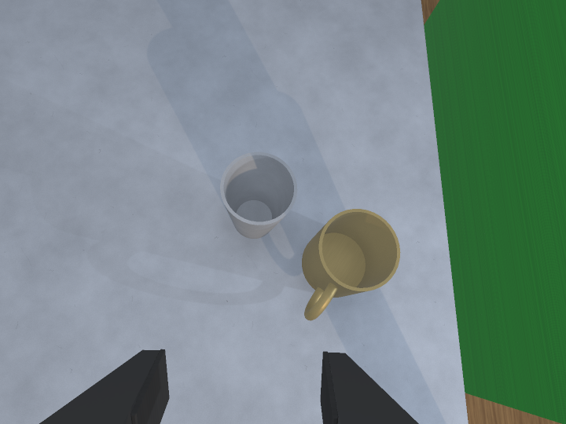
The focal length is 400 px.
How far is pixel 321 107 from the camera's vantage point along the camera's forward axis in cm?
50.5

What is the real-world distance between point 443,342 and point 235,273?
9.65 inches

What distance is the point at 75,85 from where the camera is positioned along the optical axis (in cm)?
47.5

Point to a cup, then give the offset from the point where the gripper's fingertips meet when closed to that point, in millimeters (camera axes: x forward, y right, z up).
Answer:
(258, 192), offset (323, -16, 68)

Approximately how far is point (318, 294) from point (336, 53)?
32.0cm

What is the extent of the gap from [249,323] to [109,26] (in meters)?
0.406

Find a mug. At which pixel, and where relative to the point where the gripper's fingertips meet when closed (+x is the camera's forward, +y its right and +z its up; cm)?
(349, 257), offset (33.8, 8.7, -0.5)

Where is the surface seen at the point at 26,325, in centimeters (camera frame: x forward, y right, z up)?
(40.1, -25.9, -11.5)

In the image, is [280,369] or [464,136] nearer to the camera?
[280,369]

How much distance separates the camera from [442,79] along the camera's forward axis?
1.054 meters

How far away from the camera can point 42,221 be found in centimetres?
42.9

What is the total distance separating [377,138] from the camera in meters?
0.503

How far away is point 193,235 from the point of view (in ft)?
1.457

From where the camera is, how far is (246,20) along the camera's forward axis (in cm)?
52.7

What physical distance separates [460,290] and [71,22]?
921mm

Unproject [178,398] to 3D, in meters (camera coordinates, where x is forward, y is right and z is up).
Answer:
(0.400, -0.105, -0.188)

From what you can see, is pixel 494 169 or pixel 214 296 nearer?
pixel 214 296

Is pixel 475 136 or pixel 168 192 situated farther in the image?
pixel 475 136

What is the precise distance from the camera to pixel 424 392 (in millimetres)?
428
